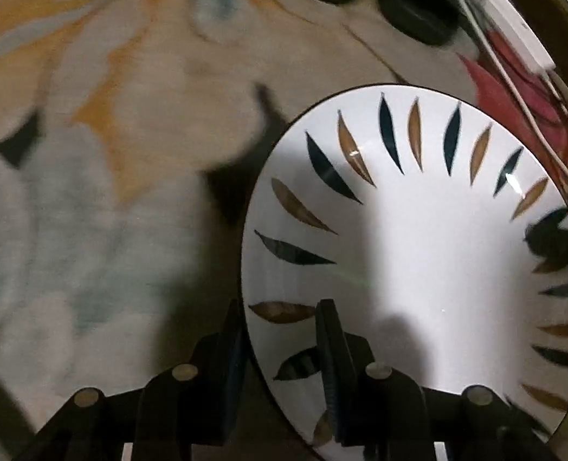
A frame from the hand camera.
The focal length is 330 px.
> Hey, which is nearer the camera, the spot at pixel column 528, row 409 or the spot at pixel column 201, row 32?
the spot at pixel column 528, row 409
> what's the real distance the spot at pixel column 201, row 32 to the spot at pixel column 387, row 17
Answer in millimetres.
~170 mm
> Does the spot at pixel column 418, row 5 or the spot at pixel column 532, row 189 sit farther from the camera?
the spot at pixel column 418, row 5
